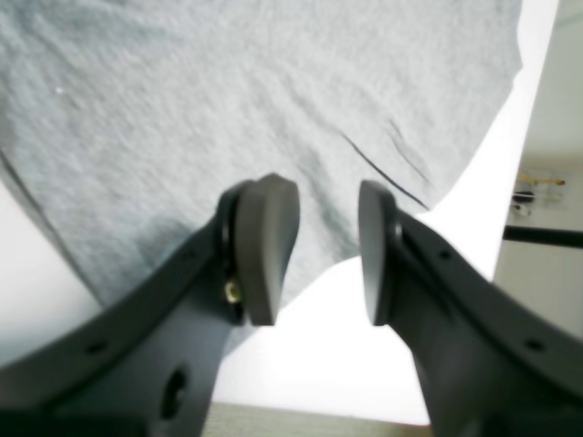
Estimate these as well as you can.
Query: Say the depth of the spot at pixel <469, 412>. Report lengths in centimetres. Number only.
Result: 6.2
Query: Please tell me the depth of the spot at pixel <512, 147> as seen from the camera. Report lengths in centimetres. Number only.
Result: 30.3
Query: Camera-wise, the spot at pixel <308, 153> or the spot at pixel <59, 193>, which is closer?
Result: spot at pixel <59, 193>
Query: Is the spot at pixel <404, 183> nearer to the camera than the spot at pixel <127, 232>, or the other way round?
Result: spot at pixel <127, 232>
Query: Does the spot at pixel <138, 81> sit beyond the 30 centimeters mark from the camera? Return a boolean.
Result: false
